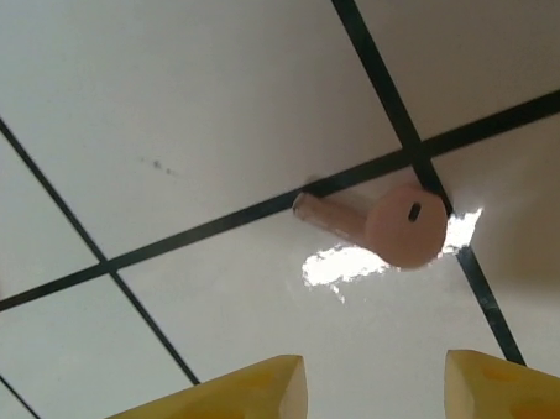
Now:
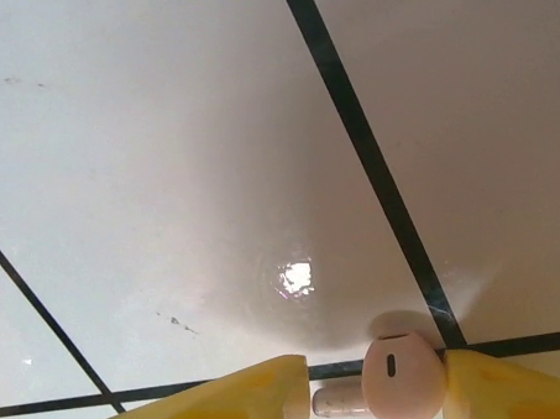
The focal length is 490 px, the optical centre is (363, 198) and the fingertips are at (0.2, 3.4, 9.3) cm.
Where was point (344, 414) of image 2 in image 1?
[327, 229]
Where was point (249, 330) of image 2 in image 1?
[230, 171]
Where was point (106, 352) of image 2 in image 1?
[101, 215]
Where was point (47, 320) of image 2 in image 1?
[48, 190]
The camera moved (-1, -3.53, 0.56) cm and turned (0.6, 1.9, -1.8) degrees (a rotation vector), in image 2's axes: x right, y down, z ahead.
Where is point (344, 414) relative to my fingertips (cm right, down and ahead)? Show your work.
In image 1: (327, 229)
Lens distortion: small
Corrected for the turn = (327, 229) rotated by (-0.6, -1.9, 1.8) degrees = (310, 233)
Parallax in y = 233 - 414 = -181 px
Pixels from centre = 233 - 198 = 35 px
Depth = (focal length * move down - pixels from centre * move ahead) / parallax = (490 * (-3.53) - 35 * 0.56) / (-181) = (-1729.7 - 19.6) / (-181) = -1749.3 / (-181) = 9.7 cm
Right of the camera = (x - centre x) * depth / focal length = (344 - 363) * 9.7 / 490 = -0.4 cm
Down from the camera = (y - centre y) * depth / focal length = (414 - 198) * 9.7 / 490 = 4.3 cm
From the fingertips = (right, down, depth) - fingertips = (-0.4, 4.3, 9.7) - (0.2, 3.4, 9.3) = (-0.6, 0.9, 0.4) cm
Between the fingers? yes
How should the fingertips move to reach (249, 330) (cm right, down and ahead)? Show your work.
In image 1: (230, 171)
Lens distortion: small
Corrected for the turn = (230, 171) rotated by (-0.6, -1.9, 1.8) degrees = (213, 171)
Parallax in y = 171 - 330 = -159 px
Pixels from centre = 171 - 198 = -27 px
Depth = (focal length * move down - pixels from centre * move ahead) / parallax = (490 * (-3.53) - (-27) * 0.56) / (-159) = (-1729.7 - (-15.12)) / (-159) = -1714.58 / (-159) = 10.8 cm
Right of the camera = (x - centre x) * depth / focal length = (249 - 363) * 10.8 / 490 = -2.5 cm
Down from the camera = (y - centre y) * depth / focal length = (330 - 198) * 10.8 / 490 = 2.9 cm
From the fingertips = (right, down, depth) - fingertips = (-2.5, 2.9, 10.8) - (0.2, 3.4, 9.3) = (-2.7, -0.5, 1.5) cm
Between the fingers? no
